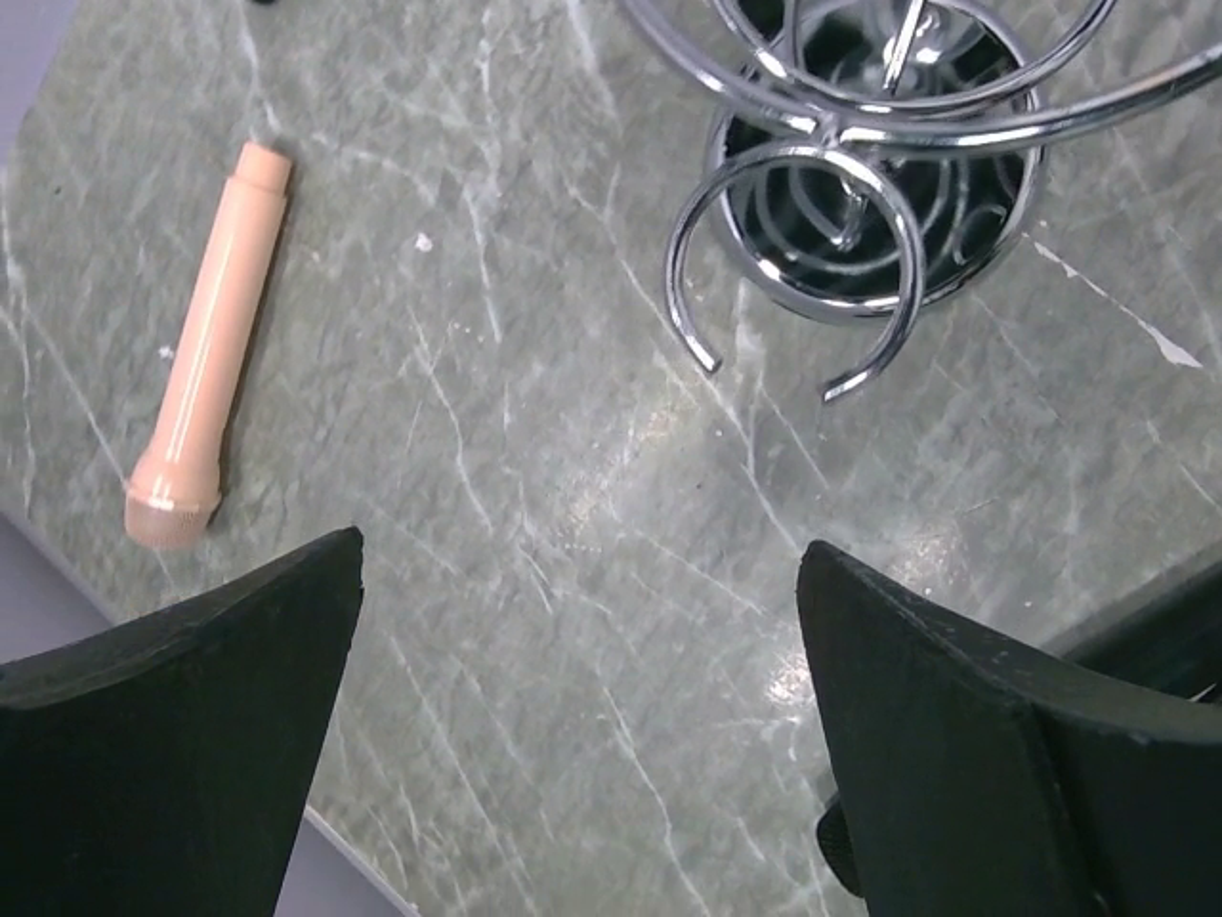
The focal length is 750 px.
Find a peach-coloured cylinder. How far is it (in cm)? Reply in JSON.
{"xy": [176, 478], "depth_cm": 41.8}
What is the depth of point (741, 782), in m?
0.40
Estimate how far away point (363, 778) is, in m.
0.46
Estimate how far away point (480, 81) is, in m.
0.39
